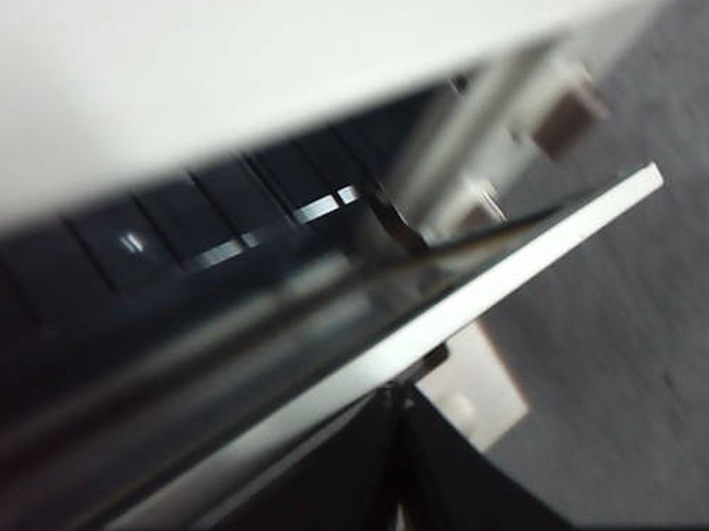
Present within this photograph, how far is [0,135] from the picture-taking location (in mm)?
116

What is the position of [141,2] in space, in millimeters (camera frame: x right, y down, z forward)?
(-44, -55, 140)

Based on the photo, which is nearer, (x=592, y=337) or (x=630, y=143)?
(x=592, y=337)

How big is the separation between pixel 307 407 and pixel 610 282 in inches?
13.26

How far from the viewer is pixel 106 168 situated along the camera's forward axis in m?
0.120

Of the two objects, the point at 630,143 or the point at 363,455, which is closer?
the point at 363,455

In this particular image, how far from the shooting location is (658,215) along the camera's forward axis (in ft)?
1.487

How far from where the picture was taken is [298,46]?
0.147 metres

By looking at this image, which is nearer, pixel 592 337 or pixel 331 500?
pixel 331 500

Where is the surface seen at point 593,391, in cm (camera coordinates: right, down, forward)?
(13.7, 7.2, 36.4)

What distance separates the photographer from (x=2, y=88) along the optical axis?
121 mm

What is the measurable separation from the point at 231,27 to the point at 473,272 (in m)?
0.076

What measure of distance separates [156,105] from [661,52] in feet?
1.796

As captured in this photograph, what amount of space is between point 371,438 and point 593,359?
306 mm

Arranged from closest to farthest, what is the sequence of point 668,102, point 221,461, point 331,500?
point 331,500 → point 221,461 → point 668,102

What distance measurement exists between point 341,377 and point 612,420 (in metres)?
0.285

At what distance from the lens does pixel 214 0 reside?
0.146m

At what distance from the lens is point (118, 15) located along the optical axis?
13.7cm

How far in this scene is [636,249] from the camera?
16.94 inches

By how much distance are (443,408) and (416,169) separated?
12.1 centimetres

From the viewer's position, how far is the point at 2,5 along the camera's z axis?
0.427 ft

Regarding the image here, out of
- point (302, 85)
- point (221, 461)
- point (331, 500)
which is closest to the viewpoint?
point (331, 500)

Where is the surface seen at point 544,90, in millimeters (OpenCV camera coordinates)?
(69, -63, 232)
